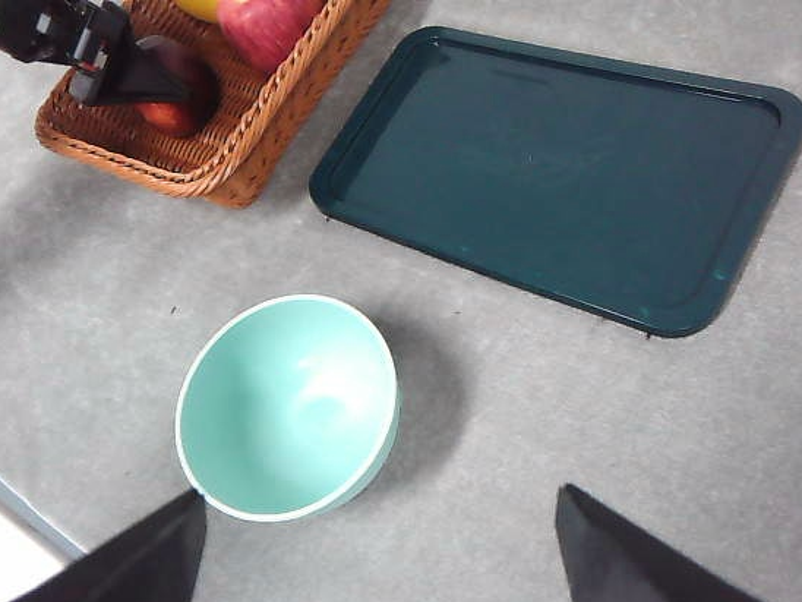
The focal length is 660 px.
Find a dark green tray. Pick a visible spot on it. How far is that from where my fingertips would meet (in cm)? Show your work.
Where the fingertips would meet: pixel (385, 508), depth ≈ 12.3 cm
Dark green tray: pixel (567, 167), depth ≈ 39.6 cm
Forward = object depth − fingertip depth = 39.6 − 12.3 = 27.3 cm
Right of the fingertips ≈ 11.1 cm
Down from the fingertips ≈ -13.9 cm
Straight-line distance = √(forward² + right² + down²) = √(27.3² + 11.1² + (-13.9)²) = 32.6 cm
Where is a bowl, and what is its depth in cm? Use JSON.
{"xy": [289, 403], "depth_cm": 37.1}
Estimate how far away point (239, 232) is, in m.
0.46
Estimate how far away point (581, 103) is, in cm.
41.2
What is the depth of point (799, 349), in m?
0.32
